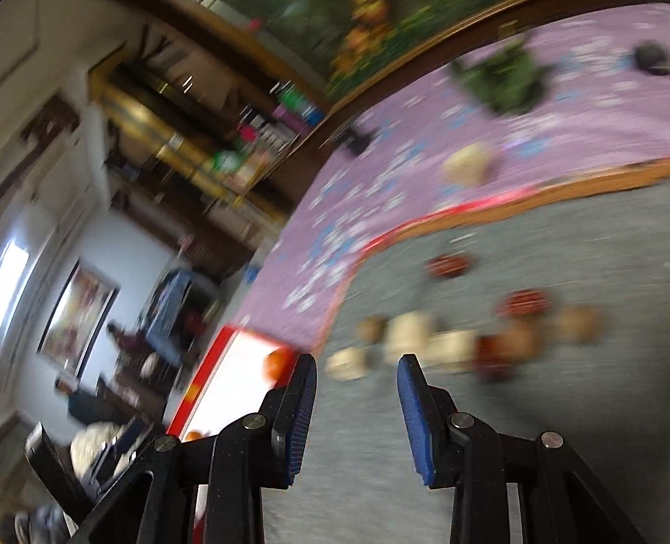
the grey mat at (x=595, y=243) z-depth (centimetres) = 13.5
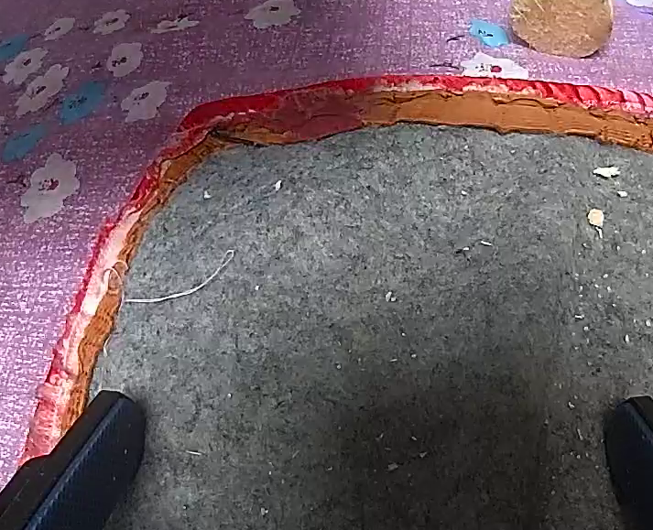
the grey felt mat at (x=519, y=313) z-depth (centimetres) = 12.3
